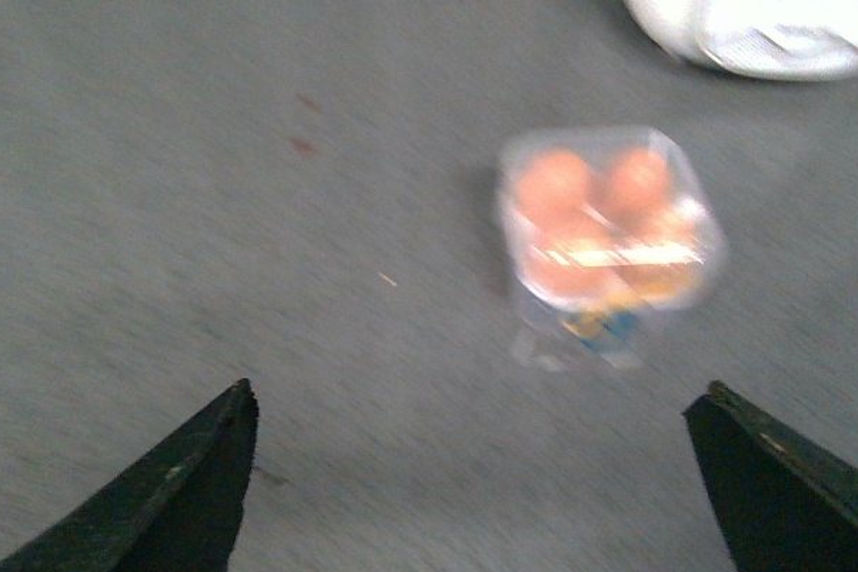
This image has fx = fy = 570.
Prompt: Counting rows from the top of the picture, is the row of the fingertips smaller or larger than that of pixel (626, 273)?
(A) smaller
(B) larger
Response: (B) larger

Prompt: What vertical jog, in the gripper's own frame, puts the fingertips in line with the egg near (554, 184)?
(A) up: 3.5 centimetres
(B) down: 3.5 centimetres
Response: (B) down: 3.5 centimetres

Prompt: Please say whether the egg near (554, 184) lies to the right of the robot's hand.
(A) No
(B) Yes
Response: (B) Yes

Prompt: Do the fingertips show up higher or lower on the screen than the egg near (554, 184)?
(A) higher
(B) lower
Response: (B) lower

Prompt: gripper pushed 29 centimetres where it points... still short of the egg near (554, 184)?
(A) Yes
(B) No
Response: (B) No

